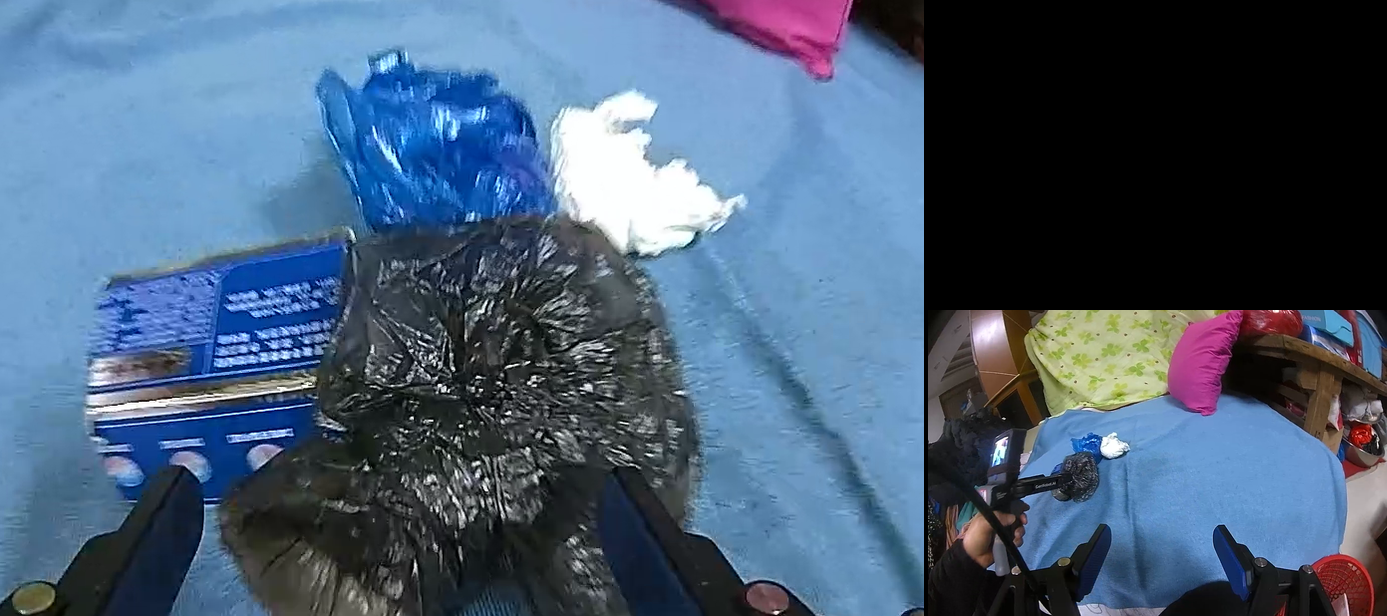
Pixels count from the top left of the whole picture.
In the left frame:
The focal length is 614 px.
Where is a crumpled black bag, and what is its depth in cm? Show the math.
Pixel: (478, 386)
Endpoints: (456, 613), (465, 222)
Size in pixels = sqrt((465 - 456)^2 + (613 - 222)^2) = 391 px
True size ≈ 9.3 cm
Distance from the camera = focal length * true size / size in pixels = 614 * 9.3 / 391 = 14.6 cm
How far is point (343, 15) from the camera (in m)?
0.392
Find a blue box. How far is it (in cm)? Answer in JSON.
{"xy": [207, 348], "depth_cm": 16.9}
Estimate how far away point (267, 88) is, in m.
0.331
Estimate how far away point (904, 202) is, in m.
0.249
